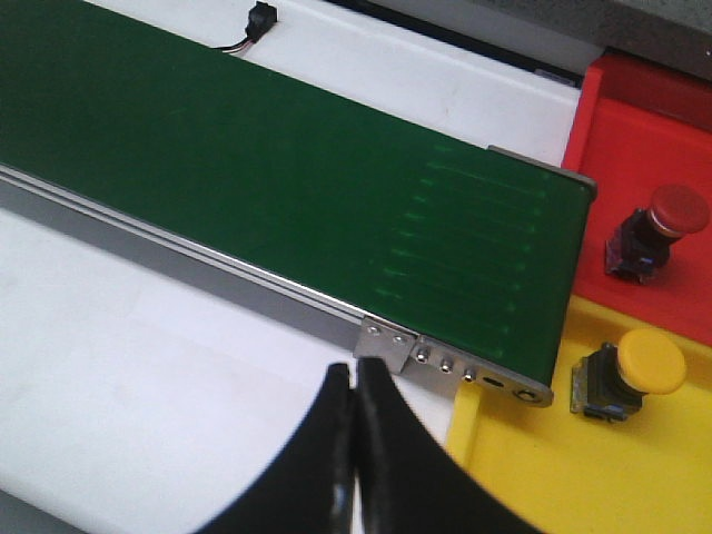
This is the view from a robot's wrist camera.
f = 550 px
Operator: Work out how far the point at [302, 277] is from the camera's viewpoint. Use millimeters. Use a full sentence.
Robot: The distance from the camera to the point at [302, 277] is 323 millimeters.
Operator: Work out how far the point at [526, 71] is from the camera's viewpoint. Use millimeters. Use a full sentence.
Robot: The distance from the camera to the point at [526, 71] is 523 millimeters.
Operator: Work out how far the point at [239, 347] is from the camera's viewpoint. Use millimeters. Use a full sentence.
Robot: The distance from the camera to the point at [239, 347] is 371 millimeters.
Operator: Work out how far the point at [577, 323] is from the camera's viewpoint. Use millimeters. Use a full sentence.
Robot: The distance from the camera to the point at [577, 323] is 382 millimeters.
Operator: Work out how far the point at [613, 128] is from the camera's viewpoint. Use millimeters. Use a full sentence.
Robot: The distance from the camera to the point at [613, 128] is 496 millimeters.
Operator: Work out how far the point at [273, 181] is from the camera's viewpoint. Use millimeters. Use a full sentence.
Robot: The distance from the camera to the point at [273, 181] is 354 millimeters.
